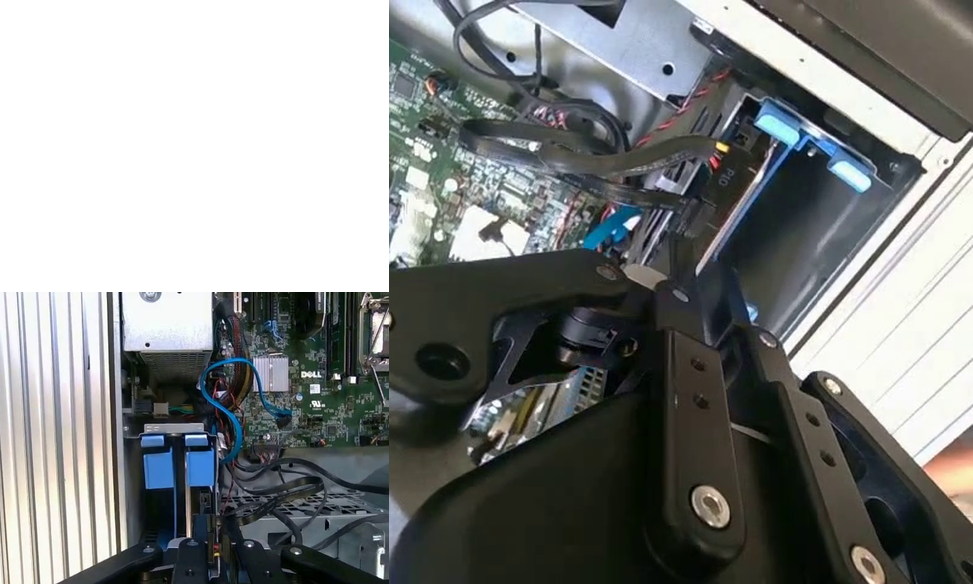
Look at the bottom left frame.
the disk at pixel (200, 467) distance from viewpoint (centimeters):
20.1
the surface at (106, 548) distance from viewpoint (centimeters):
35.0
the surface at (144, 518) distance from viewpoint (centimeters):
28.6
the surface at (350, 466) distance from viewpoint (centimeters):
36.5
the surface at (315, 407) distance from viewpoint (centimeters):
34.5
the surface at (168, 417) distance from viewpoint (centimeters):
27.0
